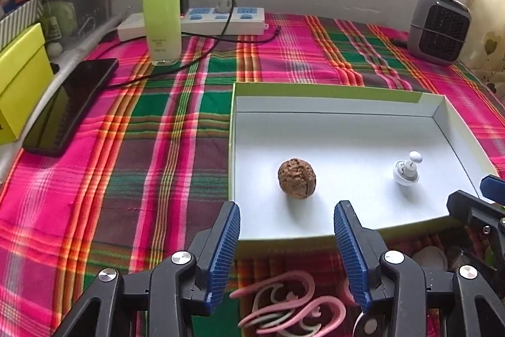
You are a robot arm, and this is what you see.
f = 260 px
**If one person said the grey heater is left of the green bottle seen at <161, 9> and another said the green bottle seen at <161, 9> is left of the grey heater, which claim would be wrong, the second claim or the first claim?
A. the first claim
B. the second claim**
A.

**To have a horizontal scan of the image reach the power strip before the black phone, should it begin at the left or right edge?
A. left
B. right**
B.

**If a claw at its widest opening fit the brown walnut with no room to spare, could it pick up the grey heater?
A. no
B. yes**
A.

**Which word should go in the gap of 'in real life, the brown walnut is ___ than the grey heater', smaller or bigger?
A. bigger
B. smaller**
B.

**To move the brown walnut onto the spot of the grey heater by the shortest path, which way does it go in the image, left or right?
A. left
B. right**
B.

**Taking error as where the robot ended minus where it should be, in image x increasing rightward: if it should be at the power strip but ended at the black phone, is the error positive or negative?
A. negative
B. positive**
A.

